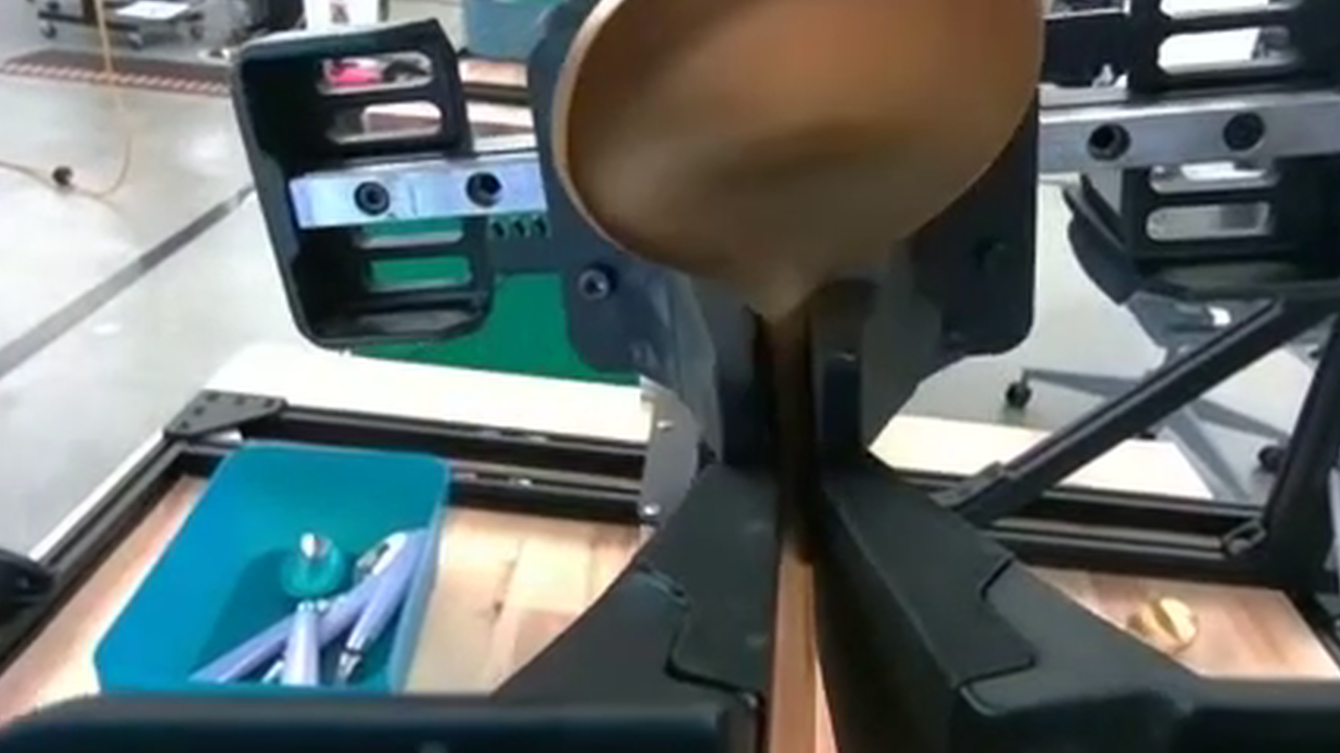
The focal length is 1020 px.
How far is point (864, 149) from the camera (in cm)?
8.8
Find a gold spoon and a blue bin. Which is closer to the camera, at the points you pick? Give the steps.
Gold spoon: pixel (798, 83), depth ~ 8.5 cm
Blue bin: pixel (353, 494), depth ~ 60.8 cm
Comparison: 8.5 < 60.8
Answer: gold spoon
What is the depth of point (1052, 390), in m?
2.77
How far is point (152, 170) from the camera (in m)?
3.89
